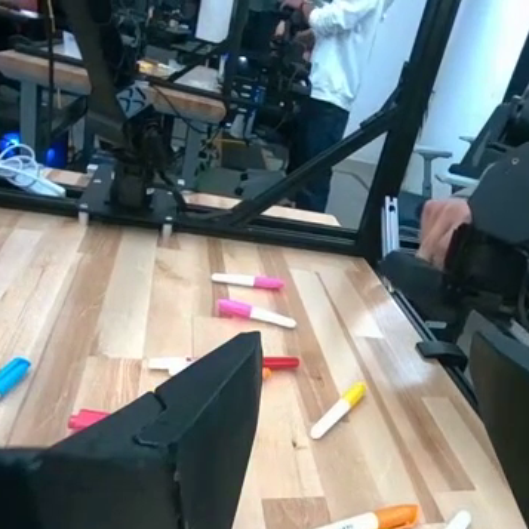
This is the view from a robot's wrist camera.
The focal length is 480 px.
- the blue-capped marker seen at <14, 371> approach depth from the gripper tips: 21.0 cm
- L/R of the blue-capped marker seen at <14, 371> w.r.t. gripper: left
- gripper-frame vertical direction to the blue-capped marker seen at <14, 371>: down
